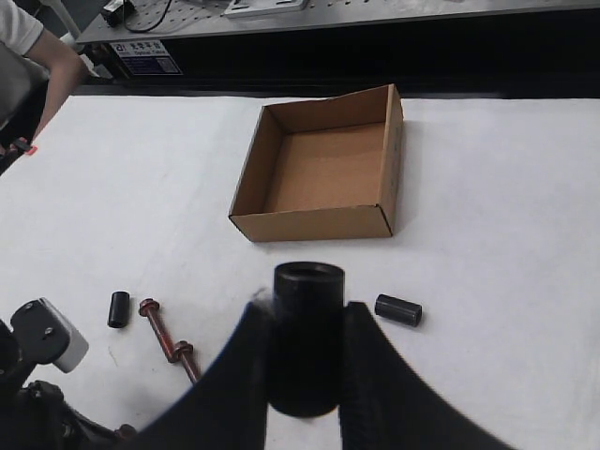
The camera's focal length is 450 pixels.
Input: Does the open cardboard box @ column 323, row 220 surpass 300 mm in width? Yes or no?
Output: No.
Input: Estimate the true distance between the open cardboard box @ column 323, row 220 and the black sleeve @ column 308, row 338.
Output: Around 299 mm.
